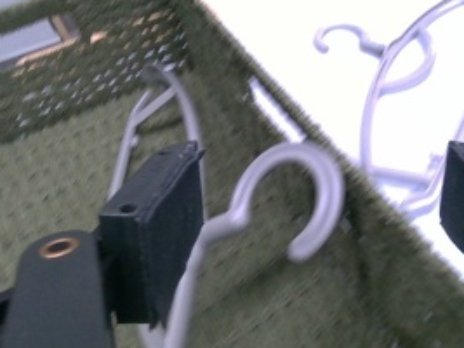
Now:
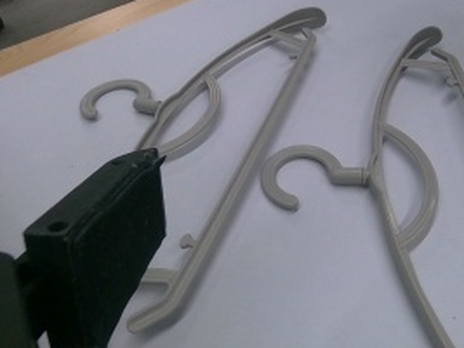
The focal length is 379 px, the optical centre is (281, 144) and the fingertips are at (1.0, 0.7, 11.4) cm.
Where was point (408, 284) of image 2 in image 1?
out of view
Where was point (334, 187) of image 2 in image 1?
out of view
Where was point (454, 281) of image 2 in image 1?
out of view
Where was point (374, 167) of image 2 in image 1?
out of view
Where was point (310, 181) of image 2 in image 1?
out of view
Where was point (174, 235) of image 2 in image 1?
[420, 150]
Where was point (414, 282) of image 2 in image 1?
out of view
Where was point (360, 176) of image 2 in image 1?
out of view
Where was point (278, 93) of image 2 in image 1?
out of view
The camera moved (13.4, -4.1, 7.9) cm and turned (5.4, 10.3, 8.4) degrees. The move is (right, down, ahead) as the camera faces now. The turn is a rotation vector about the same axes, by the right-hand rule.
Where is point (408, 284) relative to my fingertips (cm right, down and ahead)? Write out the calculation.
In image 1: out of view, so can't triangulate
Depth ~ 23.5 cm
Right of the camera = (x - centre x) * depth / focal length = (408 - 281) * 23.5 / 379 = 7.9 cm
Down from the camera = (y - centre y) * depth / focal length = (284 - 144) * 23.5 / 379 = 8.7 cm
Offset = (right, down, depth) - fingertips = (7.9, 8.7, 23.5) - (1.0, 0.7, 11.4) = (6.9, 8.0, 12.1) cm
Between the fingers? no
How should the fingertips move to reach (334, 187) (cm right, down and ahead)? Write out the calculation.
In image 1: out of view, so can't triangulate
Depth ~ 29.4 cm
Right of the camera = (x - centre x) * depth / focal length = (334 - 281) * 29.4 / 379 = 4.1 cm
Down from the camera = (y - centre y) * depth / focal length = (187 - 144) * 29.4 / 379 = 3.3 cm
Offset = (right, down, depth) - fingertips = (4.1, 3.3, 29.4) - (1.0, 0.7, 11.4) = (3.1, 2.6, 18.0) cm
Between the fingers? no
